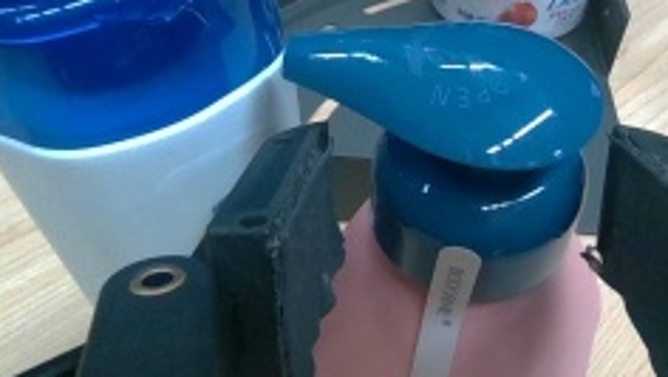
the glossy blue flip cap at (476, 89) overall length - 3.9cm
